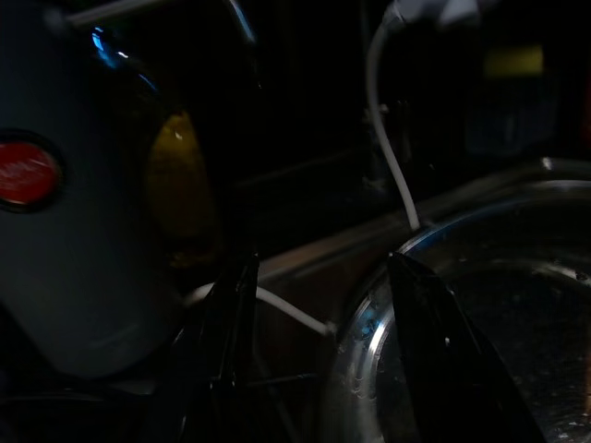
> closest to cam between the spot at pixel (19, 267) and the spot at pixel (189, 332)?
[a] the spot at pixel (19, 267)
[b] the spot at pixel (189, 332)
b
> As seen in the photo, which lies farther from the camera: the spot at pixel (445, 290) or the spot at pixel (83, 241)?
[a] the spot at pixel (83, 241)
[b] the spot at pixel (445, 290)
a
> Checking: how far is the spot at pixel (33, 265) from my camera right now?
[a] 9.3 in
[b] 4.4 in
a
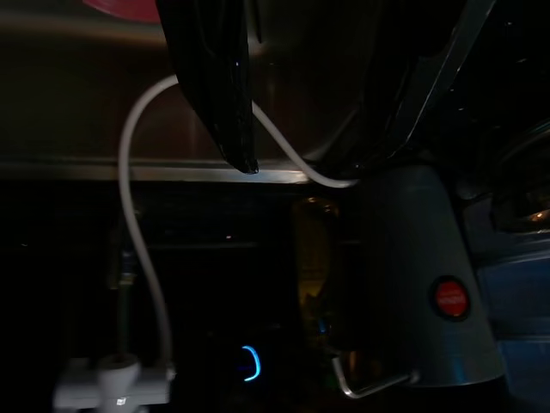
> As seen in the photo, which lies farther from the camera: the spot at pixel (305, 106) or the spot at pixel (68, 394)?
[a] the spot at pixel (68, 394)
[b] the spot at pixel (305, 106)
b
> Checking: how far is the spot at pixel (498, 257) from my camera right now?
[a] 36.0 in
[b] 68.5 in
[c] 19.0 in
c
